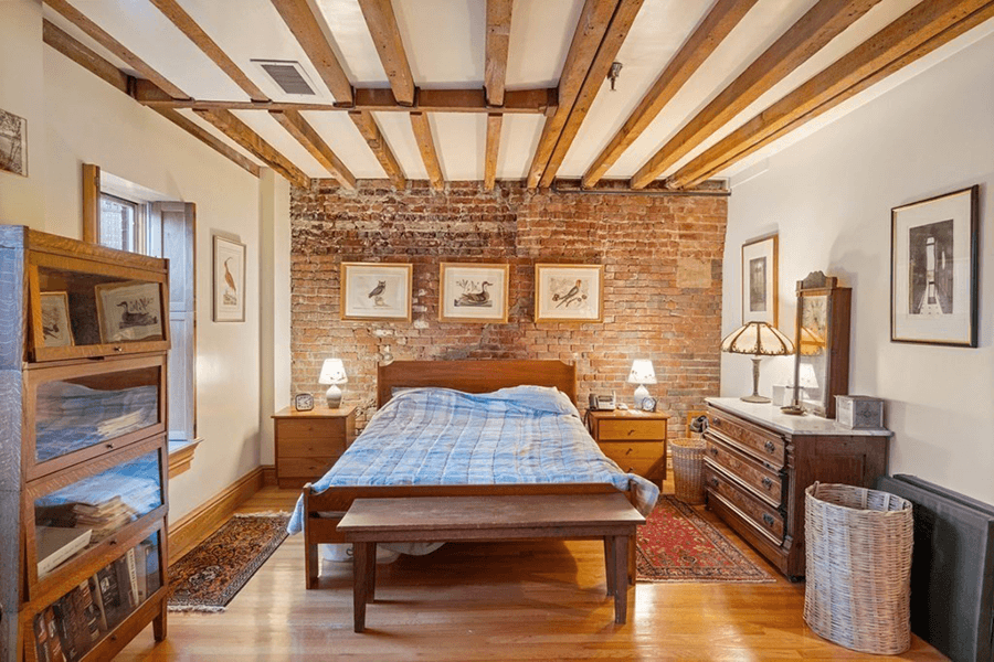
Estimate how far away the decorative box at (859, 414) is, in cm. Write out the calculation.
Edge pixels: (835, 412), (883, 412)
Actual size ≈ 25.2 cm
Size in pixels = 883 - 835 = 48 px
Focal length ≈ 510 px
Depth = focal length · actual size / size in pixels = 510 · 25.2 / 48 = 267.8 cm
